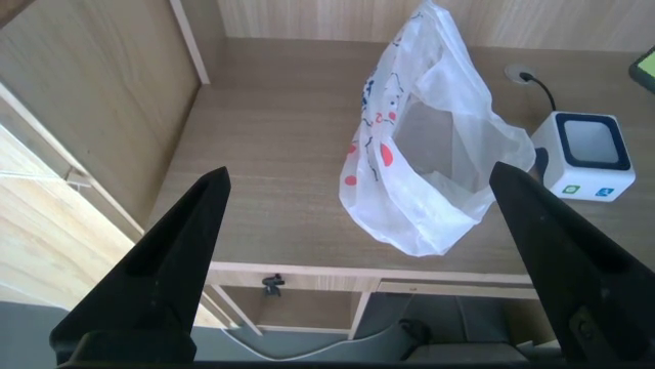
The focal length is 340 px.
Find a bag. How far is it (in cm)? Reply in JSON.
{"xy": [433, 138], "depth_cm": 52.2}
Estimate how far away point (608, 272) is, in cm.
7.9
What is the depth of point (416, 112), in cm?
55.1
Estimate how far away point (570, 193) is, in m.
0.461
